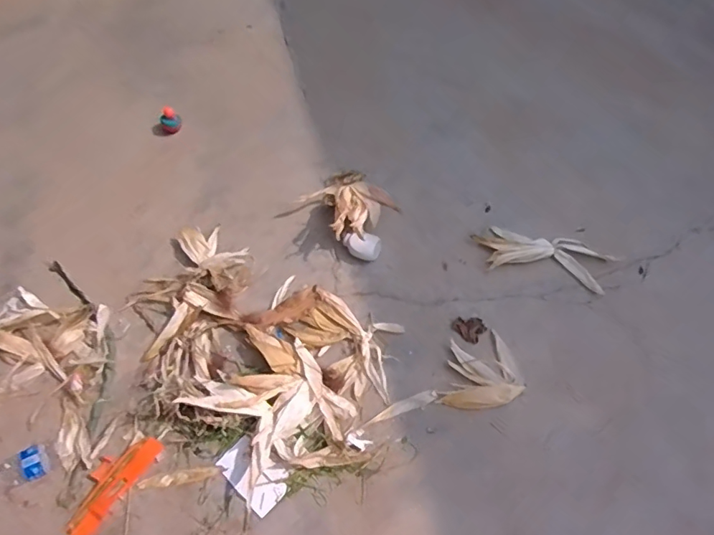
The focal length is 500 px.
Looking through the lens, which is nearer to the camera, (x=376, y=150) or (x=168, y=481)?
(x=168, y=481)

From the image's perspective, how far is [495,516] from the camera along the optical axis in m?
1.193

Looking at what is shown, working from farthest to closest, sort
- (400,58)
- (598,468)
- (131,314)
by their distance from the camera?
(400,58)
(131,314)
(598,468)

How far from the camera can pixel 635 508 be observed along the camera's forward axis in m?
1.147

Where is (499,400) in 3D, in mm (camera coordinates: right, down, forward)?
(386, 362, 1305)

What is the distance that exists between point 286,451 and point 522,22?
1.662m

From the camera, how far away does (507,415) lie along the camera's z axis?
1.290 m

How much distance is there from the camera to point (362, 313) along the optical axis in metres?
1.496

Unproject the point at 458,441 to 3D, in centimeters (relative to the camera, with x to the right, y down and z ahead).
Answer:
(27.1, 46.2, 127.8)

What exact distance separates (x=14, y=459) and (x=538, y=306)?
1.514 m

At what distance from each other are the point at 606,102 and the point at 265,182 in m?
1.344

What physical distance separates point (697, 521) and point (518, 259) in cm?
82.8

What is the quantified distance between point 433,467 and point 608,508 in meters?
0.449

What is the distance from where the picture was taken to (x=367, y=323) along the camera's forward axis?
1460mm

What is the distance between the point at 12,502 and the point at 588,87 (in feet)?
7.550

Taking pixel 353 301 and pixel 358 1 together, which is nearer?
pixel 353 301

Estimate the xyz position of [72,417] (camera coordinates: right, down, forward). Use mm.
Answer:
(-774, 418, 1440)

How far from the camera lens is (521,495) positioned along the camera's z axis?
1207mm

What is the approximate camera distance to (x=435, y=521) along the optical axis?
3.945 ft

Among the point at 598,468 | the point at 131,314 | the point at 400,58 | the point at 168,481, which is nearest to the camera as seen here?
the point at 598,468

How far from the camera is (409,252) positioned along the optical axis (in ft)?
5.173

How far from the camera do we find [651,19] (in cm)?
189.0

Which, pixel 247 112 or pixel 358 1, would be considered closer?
pixel 358 1
